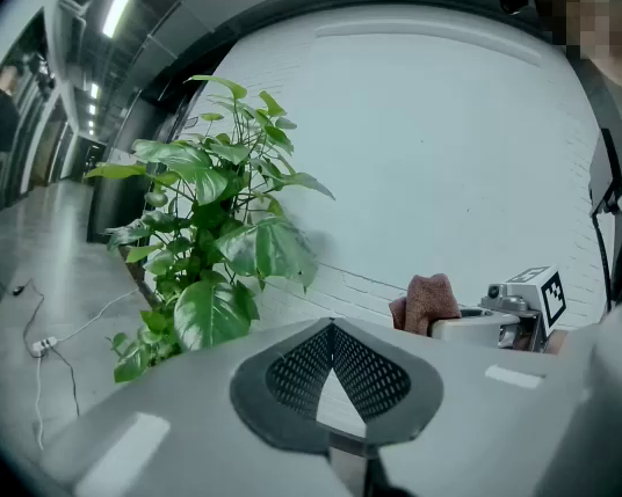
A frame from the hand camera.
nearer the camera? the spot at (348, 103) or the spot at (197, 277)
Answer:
the spot at (197, 277)
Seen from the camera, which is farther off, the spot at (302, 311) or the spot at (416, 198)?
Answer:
the spot at (302, 311)
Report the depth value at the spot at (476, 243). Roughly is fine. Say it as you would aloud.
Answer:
fifty-one centimetres
